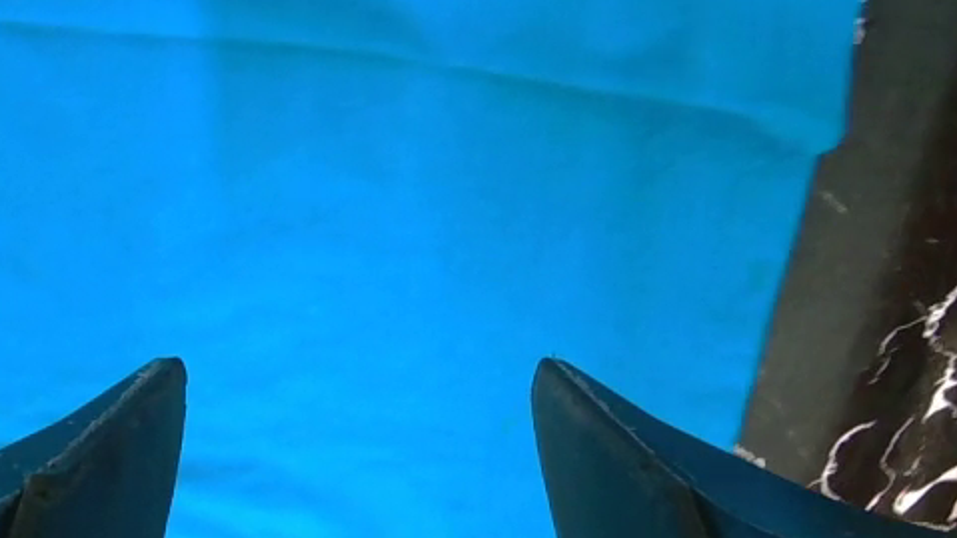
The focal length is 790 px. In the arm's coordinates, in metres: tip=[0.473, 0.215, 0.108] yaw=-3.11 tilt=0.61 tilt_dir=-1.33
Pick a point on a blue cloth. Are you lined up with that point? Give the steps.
Blue cloth: at (364, 101)
Where the gripper would land if lowered vertically: (405, 256)
Error right in the image ≈ -0.012 m
Error up in the image ≈ 0.046 m
Image right, in the arm's axes = (cos(yaw), sin(yaw)) = (cos(-3.11), sin(-3.11)) = (-1.000, -0.032)
Image up, in the arm's axes = (-sin(yaw), cos(yaw)) = (0.032, -1.000)
Move = error right × image right + error up × image up = -0.012 × (-1.000, -0.032) + 0.046 × (0.032, -1.000) = (0.013, -0.046) m
New position = tip + move = (0.473, 0.215) + (0.013, -0.046) = (0.486, 0.169) m
Distance to move = √(0.013² + (-0.046)²) = 0.048 m
Lined up (within 0.02 m)? 0.048 ≥ 0.02, so no
